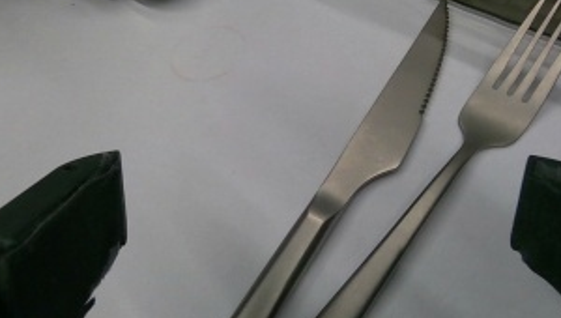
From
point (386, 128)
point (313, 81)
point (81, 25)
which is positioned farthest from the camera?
point (81, 25)

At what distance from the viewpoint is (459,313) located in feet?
0.401

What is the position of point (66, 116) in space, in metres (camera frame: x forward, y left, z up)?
(0.190, 0.102, 0.020)

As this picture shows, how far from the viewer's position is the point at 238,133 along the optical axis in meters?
0.170

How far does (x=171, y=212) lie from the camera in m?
0.155

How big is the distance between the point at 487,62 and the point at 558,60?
0.082ft

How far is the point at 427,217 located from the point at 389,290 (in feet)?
0.090

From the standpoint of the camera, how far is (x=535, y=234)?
0.082 metres

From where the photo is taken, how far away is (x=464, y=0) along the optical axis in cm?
18.7

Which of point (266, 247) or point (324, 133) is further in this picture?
point (324, 133)

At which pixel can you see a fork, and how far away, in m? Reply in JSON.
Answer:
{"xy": [517, 88], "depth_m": 0.160}

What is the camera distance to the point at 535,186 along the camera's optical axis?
80 mm

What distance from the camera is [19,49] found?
8.82 inches

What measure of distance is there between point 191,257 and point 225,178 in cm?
3.2

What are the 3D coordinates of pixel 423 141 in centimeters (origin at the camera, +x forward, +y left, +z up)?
(15.4, -5.4, 0.7)

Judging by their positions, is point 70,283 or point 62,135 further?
point 62,135

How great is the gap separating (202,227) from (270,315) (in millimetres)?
41

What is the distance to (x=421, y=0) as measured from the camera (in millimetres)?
195

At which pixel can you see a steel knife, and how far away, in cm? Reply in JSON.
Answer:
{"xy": [391, 130], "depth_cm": 15.7}
